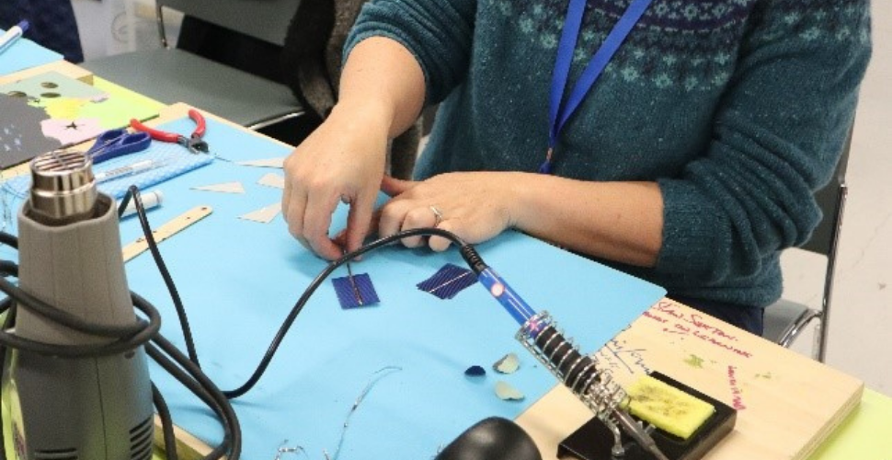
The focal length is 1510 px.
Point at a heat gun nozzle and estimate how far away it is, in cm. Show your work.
Pixel: (62, 188)
Edge pixels: (61, 224), (64, 151)
Span in the image = sqrt((64 - 61)**2 + (224 - 151)**2) = 73 px
Real span ~ 5.2 cm
Depth = focal length * real span / span in the image = 1510 * 5.2 / 73 = 107.6 cm
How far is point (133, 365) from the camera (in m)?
1.163
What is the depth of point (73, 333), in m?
1.111
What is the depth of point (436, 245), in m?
1.552
